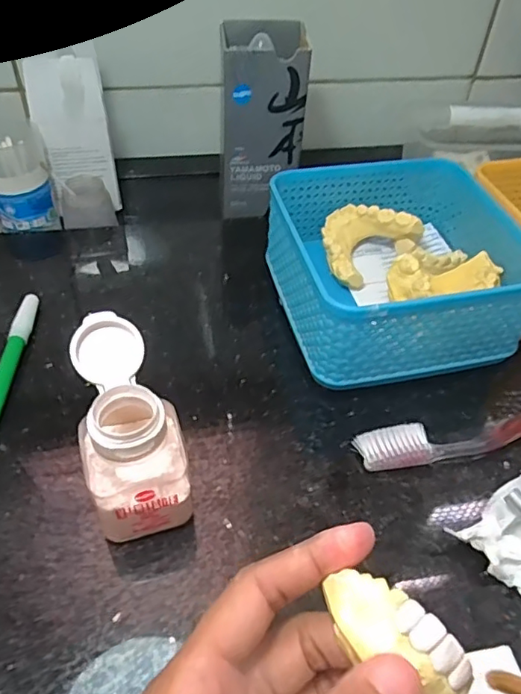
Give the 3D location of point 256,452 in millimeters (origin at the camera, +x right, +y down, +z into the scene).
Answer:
(-2, 54, 285)

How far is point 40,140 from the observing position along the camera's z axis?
1.267 ft

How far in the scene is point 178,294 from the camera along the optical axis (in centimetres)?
36.2

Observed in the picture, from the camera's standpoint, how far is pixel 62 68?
363 mm

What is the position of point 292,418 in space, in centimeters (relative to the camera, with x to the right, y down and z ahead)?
(1.7, 3.8, 29.9)

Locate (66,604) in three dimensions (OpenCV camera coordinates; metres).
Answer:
(-0.080, 0.106, 0.228)

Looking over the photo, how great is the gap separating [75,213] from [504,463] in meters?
0.326

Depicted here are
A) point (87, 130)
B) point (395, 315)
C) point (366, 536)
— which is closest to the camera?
point (366, 536)

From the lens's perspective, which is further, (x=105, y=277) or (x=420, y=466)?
(x=105, y=277)

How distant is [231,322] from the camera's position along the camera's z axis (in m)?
0.347

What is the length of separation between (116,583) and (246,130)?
286 millimetres

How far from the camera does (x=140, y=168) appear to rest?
1.601 feet

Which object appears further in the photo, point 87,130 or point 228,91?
point 87,130

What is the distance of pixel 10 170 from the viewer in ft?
1.290

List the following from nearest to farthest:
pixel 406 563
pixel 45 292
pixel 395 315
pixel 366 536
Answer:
1. pixel 366 536
2. pixel 406 563
3. pixel 395 315
4. pixel 45 292

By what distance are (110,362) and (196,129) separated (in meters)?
0.327

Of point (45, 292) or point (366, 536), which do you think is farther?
point (45, 292)

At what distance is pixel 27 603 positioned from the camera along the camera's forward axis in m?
0.227

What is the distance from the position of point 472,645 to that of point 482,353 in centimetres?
15.3

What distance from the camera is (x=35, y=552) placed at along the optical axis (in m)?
0.242

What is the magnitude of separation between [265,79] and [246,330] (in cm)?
15.9

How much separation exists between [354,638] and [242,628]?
0.036 meters

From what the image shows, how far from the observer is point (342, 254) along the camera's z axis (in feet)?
1.158
